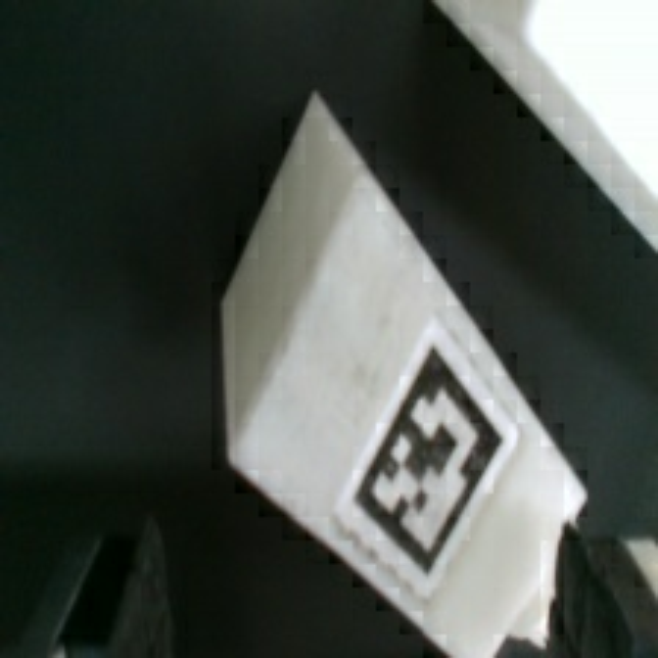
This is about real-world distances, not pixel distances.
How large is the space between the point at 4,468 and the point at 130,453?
0.076 feet

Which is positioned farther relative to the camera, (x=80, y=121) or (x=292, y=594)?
(x=292, y=594)

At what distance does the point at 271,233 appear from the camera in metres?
0.086

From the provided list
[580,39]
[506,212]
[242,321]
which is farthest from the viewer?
[506,212]

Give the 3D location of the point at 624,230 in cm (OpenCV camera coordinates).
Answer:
(7.2, -1.3, 11.6)

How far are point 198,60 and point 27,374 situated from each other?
0.047 m

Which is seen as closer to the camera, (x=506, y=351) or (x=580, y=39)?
(x=580, y=39)

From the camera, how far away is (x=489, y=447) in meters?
0.087

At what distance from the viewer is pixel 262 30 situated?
8.3 cm

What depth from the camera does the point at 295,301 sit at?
0.240 feet

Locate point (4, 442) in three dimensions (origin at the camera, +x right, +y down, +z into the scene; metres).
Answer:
(-0.064, 0.013, 0.090)

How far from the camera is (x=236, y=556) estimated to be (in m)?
0.111

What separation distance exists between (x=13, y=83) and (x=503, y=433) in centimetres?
9.2

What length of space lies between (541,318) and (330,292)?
0.228 ft

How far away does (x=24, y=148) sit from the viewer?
0.079m

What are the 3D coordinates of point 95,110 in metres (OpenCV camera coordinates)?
(-0.041, -0.021, 0.080)

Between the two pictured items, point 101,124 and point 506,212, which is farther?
point 506,212

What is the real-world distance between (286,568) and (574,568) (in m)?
0.066

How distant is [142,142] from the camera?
0.272 ft

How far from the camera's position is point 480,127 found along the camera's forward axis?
0.099 meters

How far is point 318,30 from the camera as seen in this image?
0.086 metres

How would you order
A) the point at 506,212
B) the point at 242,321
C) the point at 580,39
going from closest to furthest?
the point at 580,39 → the point at 242,321 → the point at 506,212

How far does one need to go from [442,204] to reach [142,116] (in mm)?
61
